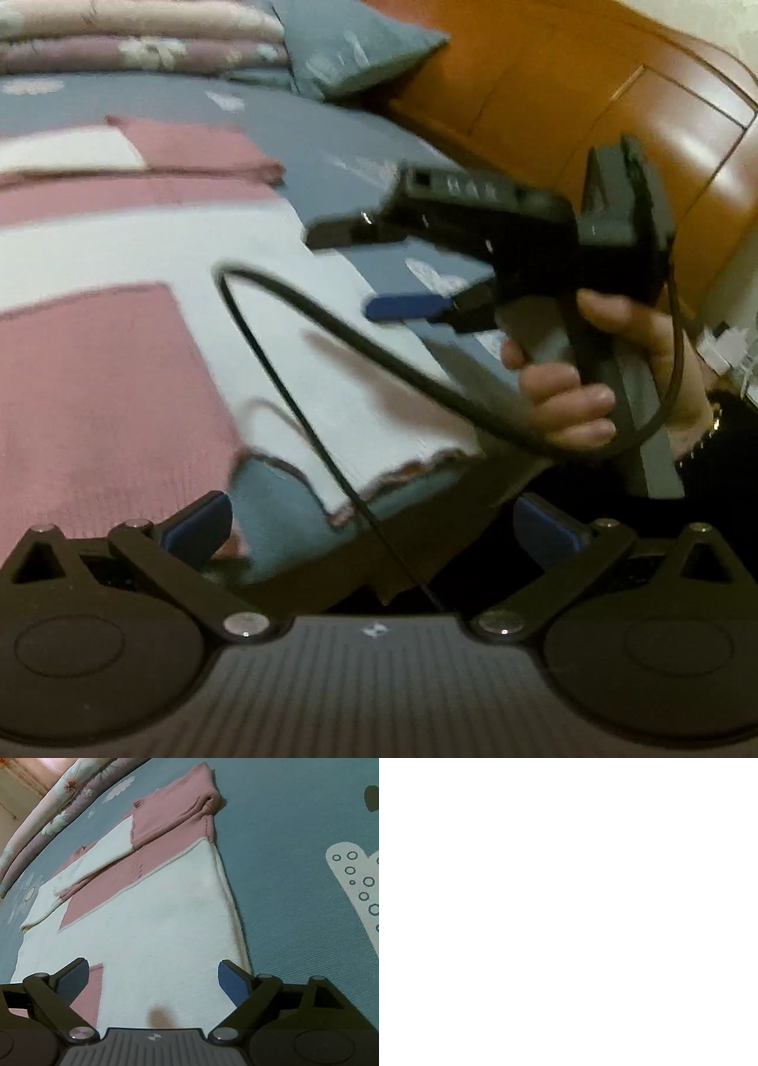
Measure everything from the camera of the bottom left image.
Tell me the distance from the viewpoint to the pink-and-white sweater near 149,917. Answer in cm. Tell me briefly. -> About 23.8 cm.
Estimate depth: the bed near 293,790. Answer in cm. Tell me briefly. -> About 22.6 cm from the camera.
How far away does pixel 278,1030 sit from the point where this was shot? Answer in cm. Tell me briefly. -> Maybe 5.7 cm.
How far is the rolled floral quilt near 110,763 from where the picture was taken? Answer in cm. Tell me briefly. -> 83.5 cm or so.
